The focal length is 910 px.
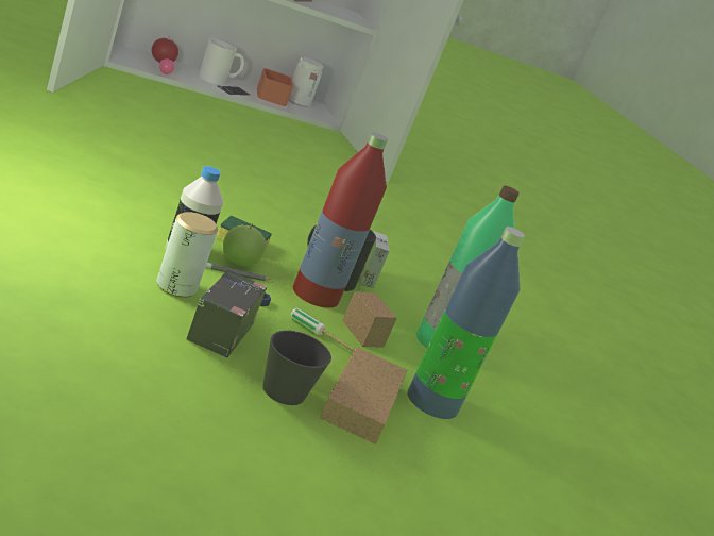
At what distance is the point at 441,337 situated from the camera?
4.507 ft

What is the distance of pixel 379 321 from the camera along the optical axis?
4.945 ft

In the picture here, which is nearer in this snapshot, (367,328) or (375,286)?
(367,328)

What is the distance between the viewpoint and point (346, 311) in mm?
1566

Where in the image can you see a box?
[375,261]

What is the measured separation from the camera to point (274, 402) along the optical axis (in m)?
1.284

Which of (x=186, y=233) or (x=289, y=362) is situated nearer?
(x=289, y=362)

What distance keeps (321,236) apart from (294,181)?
57.2 cm

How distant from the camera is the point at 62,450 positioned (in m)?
1.046

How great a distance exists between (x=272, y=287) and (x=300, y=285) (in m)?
0.048

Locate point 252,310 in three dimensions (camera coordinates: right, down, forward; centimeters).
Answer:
(-15.7, 6.3, 137.4)

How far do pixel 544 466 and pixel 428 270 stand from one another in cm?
61.7

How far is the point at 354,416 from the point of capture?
50.22 inches

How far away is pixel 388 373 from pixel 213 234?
34.4 centimetres

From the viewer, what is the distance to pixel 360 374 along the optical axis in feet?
4.472

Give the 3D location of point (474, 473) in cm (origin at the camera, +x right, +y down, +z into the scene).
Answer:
(16.9, 29.6, 130.9)

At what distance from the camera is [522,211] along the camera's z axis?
2.556 m

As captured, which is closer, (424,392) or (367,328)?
(424,392)

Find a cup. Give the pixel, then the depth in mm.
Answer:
(289, 374), 1257 mm
